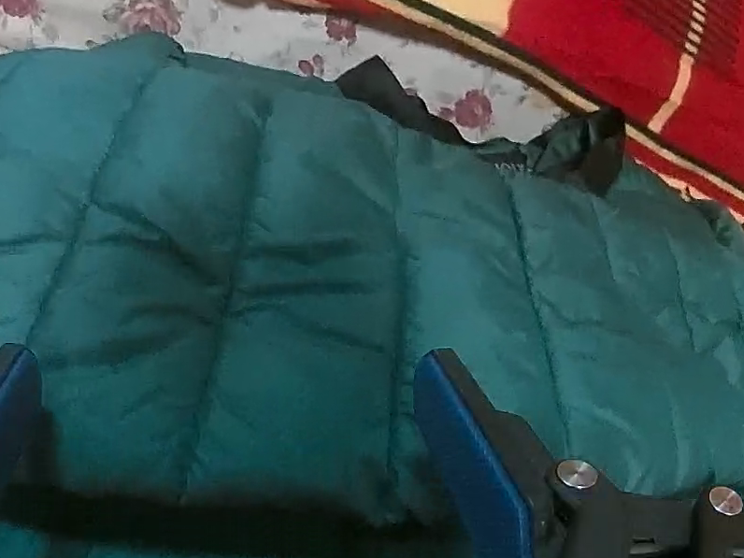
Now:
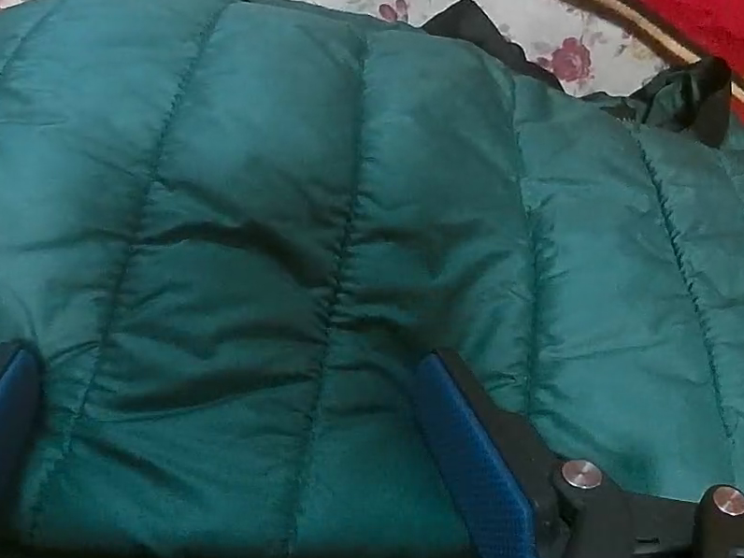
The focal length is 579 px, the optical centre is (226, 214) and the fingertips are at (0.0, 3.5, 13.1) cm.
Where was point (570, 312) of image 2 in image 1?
[426, 316]
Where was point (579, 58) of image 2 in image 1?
[480, 107]
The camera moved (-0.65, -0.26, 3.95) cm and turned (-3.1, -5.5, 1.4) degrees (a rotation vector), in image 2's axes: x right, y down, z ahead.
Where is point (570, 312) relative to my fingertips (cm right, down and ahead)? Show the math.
Same point in image 1: (426, 316)
Lens distortion: too large to triangulate
Estimated depth ≈ 10.9 cm
Right of the camera ≈ 7.5 cm
Down from the camera ≈ 2.1 cm
Offset = (right, down, depth) − fingertips = (7.5, 2.1, 10.9) − (0.0, 3.5, 13.1) = (7.5, -1.4, -2.2) cm
Between the fingers? no
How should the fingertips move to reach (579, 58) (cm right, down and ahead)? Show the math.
Same point in image 1: (480, 107)
Lens distortion: too large to triangulate
Estimated depth ≈ 24.3 cm
Right of the camera ≈ 17.7 cm
Down from the camera ≈ -7.8 cm
Offset = (right, down, depth) − fingertips = (17.7, -7.8, 24.3) − (0.0, 3.5, 13.1) = (17.7, -11.3, 11.2) cm
Between the fingers? no
